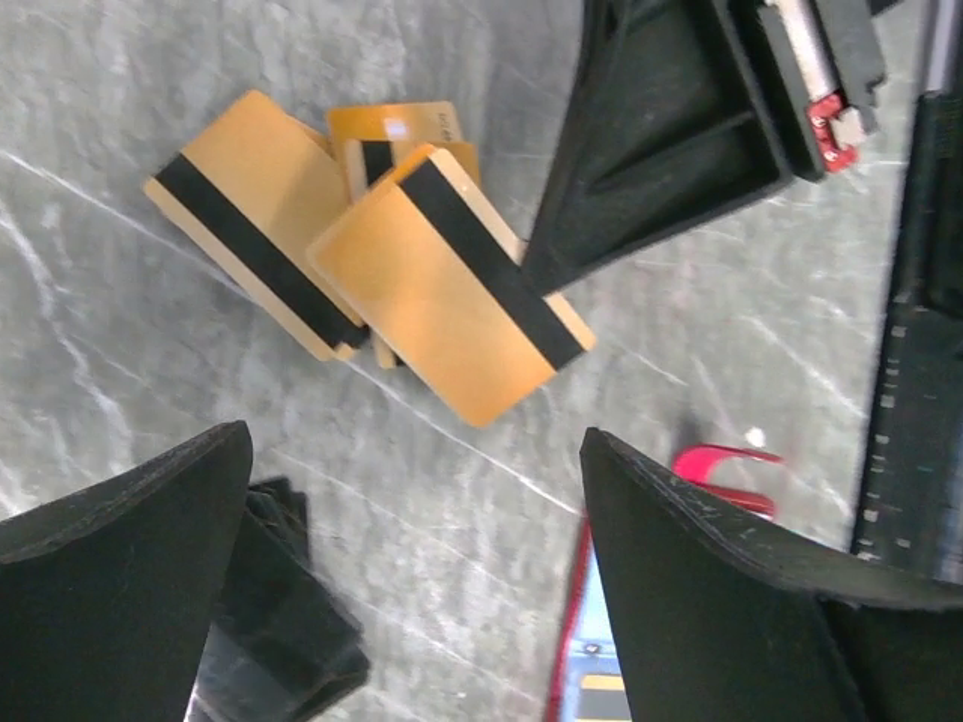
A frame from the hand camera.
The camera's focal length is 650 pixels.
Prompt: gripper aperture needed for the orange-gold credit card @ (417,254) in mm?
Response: roughly 54 mm

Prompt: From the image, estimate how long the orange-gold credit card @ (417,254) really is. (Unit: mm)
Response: roughly 86 mm

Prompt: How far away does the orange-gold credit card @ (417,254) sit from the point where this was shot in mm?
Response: roughly 204 mm

